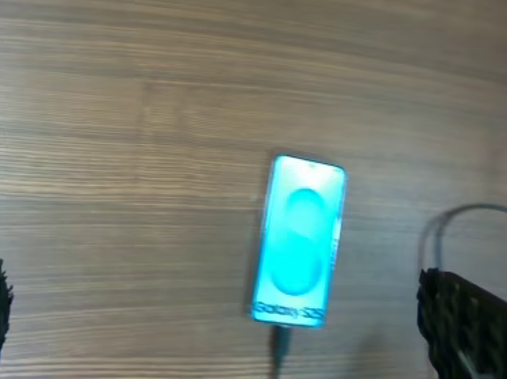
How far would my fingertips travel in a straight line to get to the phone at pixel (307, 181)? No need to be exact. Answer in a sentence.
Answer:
The Euclidean distance from the gripper fingertips to the phone is 313 millimeters.
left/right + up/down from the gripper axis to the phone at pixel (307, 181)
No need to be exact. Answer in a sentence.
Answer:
To line the gripper up with the phone at pixel (307, 181) in its own frame, it should move 77 millimeters to the right and 140 millimeters down.
